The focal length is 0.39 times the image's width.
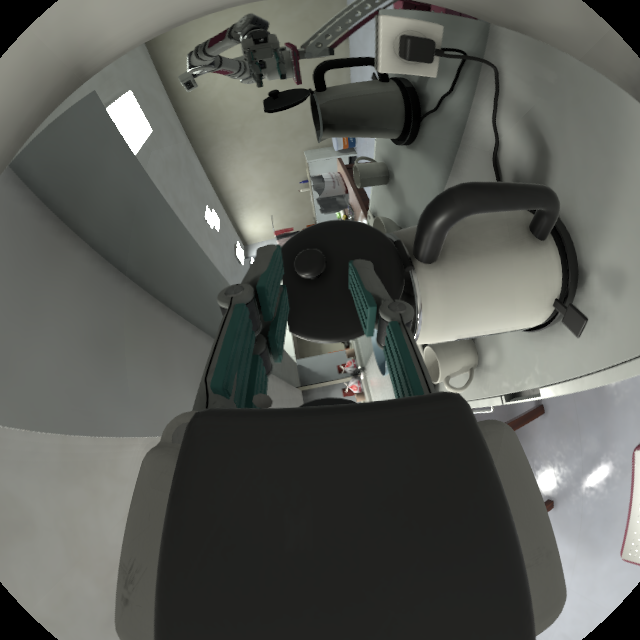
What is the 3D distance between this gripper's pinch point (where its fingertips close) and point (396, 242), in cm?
10.4

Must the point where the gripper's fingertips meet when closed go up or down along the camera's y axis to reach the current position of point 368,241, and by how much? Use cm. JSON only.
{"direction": "up", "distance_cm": 5.0}

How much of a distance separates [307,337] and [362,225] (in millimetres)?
110

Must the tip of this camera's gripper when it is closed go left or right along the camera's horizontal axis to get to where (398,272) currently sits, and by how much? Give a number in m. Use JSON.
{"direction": "right", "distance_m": 0.062}

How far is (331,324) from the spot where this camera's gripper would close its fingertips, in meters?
0.05

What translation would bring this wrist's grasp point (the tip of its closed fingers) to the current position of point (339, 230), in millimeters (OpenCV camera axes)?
(18, -63, 76)

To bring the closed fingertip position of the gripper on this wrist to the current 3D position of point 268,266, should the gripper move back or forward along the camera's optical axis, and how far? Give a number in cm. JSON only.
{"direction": "back", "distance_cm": 2.3}

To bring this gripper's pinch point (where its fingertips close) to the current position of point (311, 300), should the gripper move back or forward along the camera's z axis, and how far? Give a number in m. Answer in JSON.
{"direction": "forward", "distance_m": 0.057}

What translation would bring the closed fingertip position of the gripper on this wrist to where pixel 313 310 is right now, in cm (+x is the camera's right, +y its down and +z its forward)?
(-0.4, 0.8, 5.4)

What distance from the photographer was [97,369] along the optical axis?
0.32 meters

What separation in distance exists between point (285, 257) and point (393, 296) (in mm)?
99

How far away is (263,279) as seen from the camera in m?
0.10

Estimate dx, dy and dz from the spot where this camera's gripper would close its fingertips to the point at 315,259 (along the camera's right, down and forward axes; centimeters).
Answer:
(-0.2, -2.9, 4.6)

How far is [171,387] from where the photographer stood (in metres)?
0.55

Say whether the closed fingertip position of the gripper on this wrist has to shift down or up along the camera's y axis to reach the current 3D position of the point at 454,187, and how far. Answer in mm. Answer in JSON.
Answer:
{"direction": "up", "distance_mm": 74}

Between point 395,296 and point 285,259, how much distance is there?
99 millimetres

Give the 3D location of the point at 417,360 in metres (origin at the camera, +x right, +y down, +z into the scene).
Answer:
(0.032, 0.013, 0.077)

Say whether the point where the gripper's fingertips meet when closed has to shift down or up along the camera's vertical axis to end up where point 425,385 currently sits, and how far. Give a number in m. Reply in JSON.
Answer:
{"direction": "down", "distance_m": 0.035}

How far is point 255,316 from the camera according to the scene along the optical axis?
0.10m

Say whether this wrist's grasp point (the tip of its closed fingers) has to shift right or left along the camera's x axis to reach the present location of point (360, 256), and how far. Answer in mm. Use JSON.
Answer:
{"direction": "right", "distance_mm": 33}
